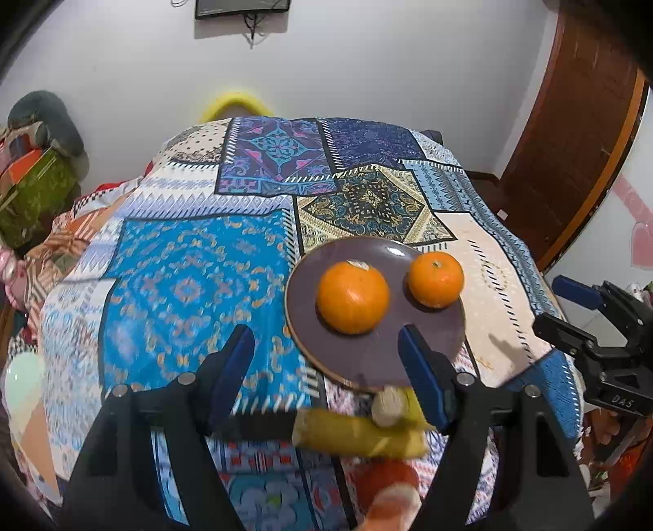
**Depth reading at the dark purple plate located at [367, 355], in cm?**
22.4 centimetres.

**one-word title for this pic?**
Oranges

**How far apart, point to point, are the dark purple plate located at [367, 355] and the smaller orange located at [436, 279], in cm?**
10.4 centimetres.

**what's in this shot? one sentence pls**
Black and blue gripper jaws reach over a bed or table with a colorful patchwork cover, where a dark plate holds two oranges, with a brown door in the background.

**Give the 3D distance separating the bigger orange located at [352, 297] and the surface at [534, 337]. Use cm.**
28.9 centimetres.

